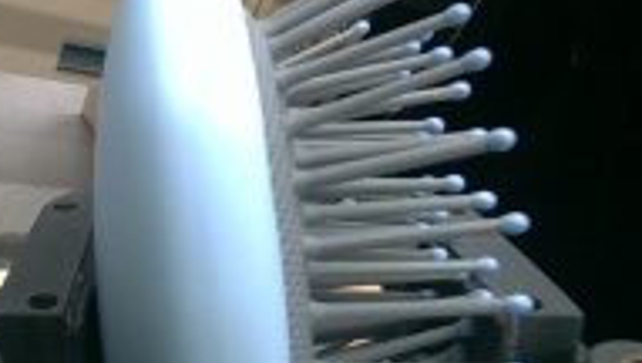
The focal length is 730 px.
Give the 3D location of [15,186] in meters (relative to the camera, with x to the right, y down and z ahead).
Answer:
(-0.698, 0.010, 1.578)

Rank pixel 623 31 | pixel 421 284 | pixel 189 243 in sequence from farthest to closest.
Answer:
pixel 623 31 > pixel 421 284 > pixel 189 243

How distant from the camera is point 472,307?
0.084 meters

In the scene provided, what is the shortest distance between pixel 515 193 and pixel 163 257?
1472 mm

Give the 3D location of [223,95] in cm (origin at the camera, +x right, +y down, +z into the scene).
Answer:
(-1.0, -0.9, 7.5)

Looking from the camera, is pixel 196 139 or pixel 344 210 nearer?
pixel 196 139

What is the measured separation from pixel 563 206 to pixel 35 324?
1.430 meters

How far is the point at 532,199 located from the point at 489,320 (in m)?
1.429

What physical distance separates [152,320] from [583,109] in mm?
1440

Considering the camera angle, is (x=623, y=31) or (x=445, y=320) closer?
(x=445, y=320)

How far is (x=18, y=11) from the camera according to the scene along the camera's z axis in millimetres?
1257

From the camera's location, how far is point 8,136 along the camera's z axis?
1.753 metres

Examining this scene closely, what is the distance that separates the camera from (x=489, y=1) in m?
1.352

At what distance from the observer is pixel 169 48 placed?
0.077 metres

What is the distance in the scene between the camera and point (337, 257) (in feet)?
0.290

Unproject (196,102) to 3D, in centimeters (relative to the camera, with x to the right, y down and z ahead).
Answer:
(-1.3, -0.8, 7.3)

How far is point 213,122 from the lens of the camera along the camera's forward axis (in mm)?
72

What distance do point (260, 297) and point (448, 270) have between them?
28mm

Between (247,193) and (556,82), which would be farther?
(556,82)

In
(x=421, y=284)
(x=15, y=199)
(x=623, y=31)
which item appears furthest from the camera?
(x=15, y=199)

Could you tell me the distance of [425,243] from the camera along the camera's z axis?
0.093 m

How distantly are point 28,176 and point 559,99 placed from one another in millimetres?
1143

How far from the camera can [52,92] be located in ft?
6.863
